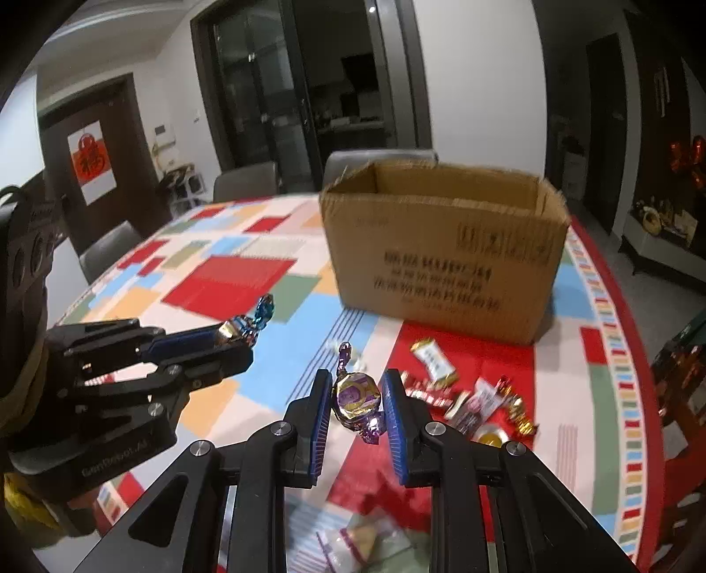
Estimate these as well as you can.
Input: depth of the box @ column 441, row 256
Give it in centimeters. A rough figure will do.
Output: About 23 cm.
Input: depth of the spot at column 492, row 240
Give it in centimeters. A rough figure will do.
Output: About 20 cm.
Input: depth of the spot at column 349, row 245
Give it in centimeters. A rough figure will do.
Output: About 27 cm.
Input: depth of the spot at column 400, row 113
Give it in centimeters. A rough figure will do.
Output: About 126 cm.
Input: depth of the spot at column 317, row 280
Give it in centimeters. A rough figure will do.
Output: About 41 cm.
Input: depth of the spot at column 239, row 405
Give it in centimeters. A rough figure will do.
Output: About 25 cm.
Input: For my depth test, please say which of the spot at column 172, row 173 and the spot at column 584, row 258 is the farther object.
Output: The spot at column 172, row 173.
